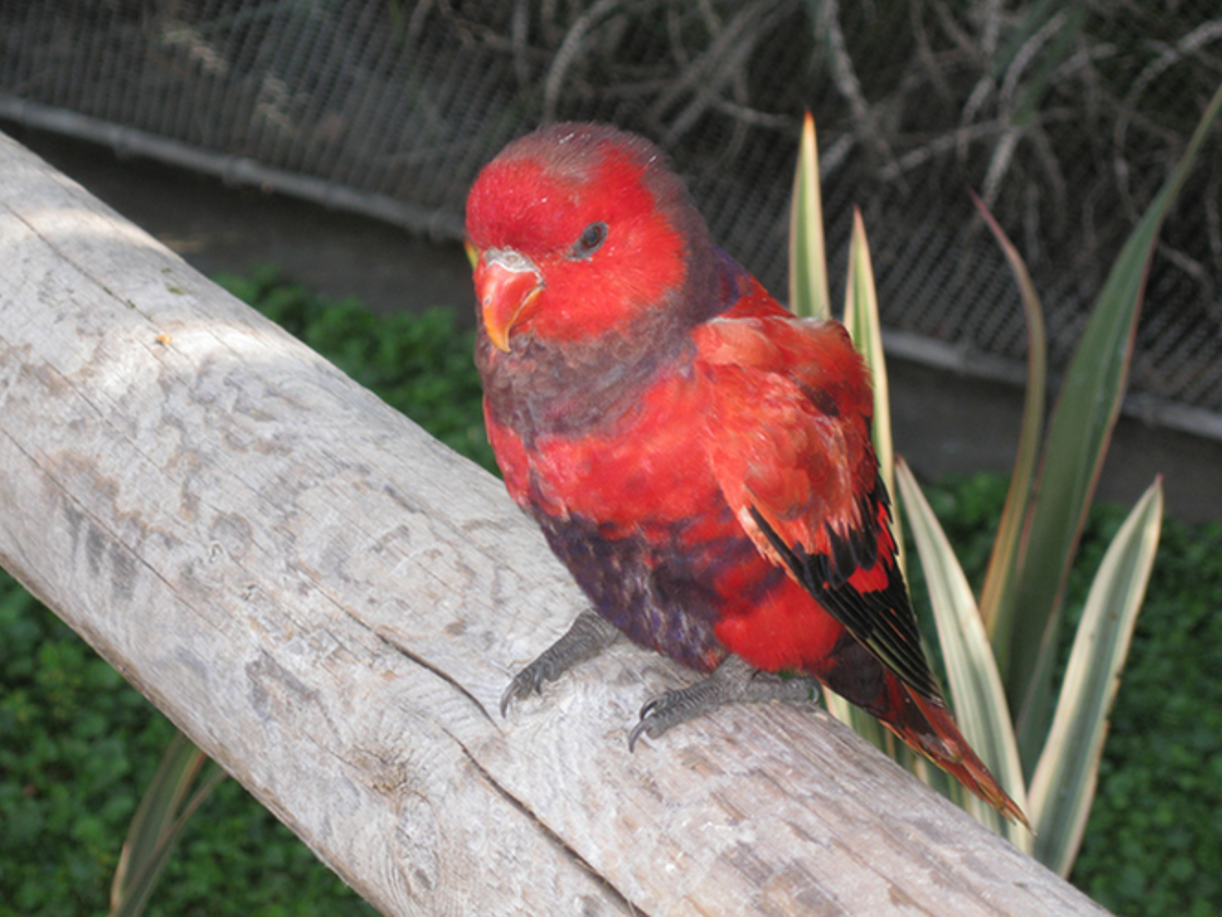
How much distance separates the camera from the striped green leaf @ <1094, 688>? 507 millimeters
